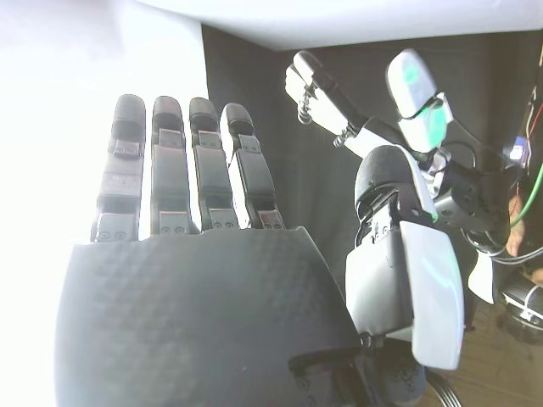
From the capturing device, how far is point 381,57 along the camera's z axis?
0.675 metres

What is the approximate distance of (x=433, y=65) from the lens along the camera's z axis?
654mm

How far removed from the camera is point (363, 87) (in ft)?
2.319

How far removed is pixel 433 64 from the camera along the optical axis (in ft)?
2.144
